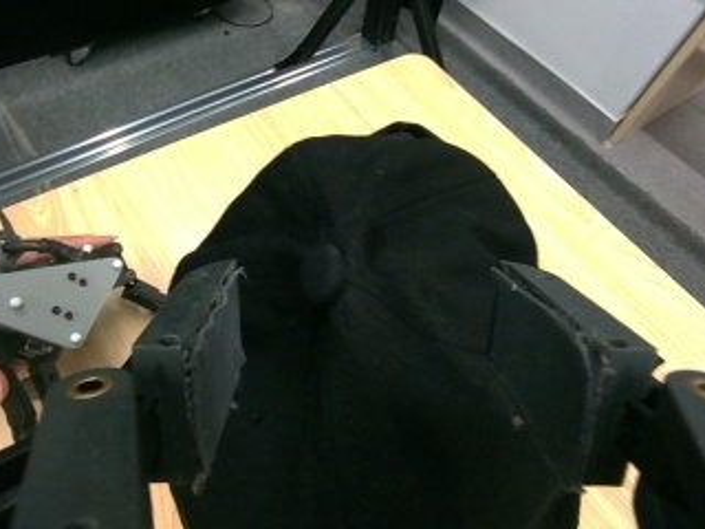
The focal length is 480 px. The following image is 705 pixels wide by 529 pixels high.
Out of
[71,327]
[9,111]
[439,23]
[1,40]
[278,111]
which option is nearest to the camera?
[71,327]

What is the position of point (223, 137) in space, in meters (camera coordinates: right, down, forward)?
(-0.136, -0.134, 0.498)

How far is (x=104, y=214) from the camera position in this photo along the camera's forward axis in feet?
1.414

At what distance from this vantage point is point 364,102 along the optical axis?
54.9cm

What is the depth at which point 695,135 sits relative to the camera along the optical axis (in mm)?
1504

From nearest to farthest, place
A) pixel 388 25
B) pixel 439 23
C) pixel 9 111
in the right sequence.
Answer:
pixel 9 111 < pixel 388 25 < pixel 439 23

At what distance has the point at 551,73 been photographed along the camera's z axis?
1471 mm

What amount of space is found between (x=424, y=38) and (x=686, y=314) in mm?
1100

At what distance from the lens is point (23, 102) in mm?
1290

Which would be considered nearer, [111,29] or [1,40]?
[1,40]

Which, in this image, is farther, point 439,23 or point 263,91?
point 439,23

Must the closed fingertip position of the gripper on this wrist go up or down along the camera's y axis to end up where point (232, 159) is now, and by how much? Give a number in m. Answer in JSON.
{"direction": "up", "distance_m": 0.114}

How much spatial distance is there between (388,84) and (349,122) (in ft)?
0.271

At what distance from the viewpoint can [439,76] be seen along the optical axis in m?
0.586

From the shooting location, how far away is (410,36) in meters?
1.624

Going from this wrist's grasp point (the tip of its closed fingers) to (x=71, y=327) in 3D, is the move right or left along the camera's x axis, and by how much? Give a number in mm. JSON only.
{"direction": "left", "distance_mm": 159}

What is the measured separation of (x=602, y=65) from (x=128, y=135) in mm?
1310

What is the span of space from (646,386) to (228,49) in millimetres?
1654

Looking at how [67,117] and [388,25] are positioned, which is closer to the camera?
[67,117]

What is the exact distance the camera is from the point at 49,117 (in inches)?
50.12

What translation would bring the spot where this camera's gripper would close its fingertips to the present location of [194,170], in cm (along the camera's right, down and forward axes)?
(-16.0, -10.0, 35.8)

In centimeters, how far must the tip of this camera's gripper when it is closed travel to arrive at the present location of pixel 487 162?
44.9

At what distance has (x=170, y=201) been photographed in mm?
448

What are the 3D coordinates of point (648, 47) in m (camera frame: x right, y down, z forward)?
(0.740, -0.544, 1.233)

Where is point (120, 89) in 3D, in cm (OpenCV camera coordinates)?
(-68.0, -51.4, 135.9)

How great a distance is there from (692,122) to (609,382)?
6.031 feet

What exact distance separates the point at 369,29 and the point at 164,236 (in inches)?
52.37
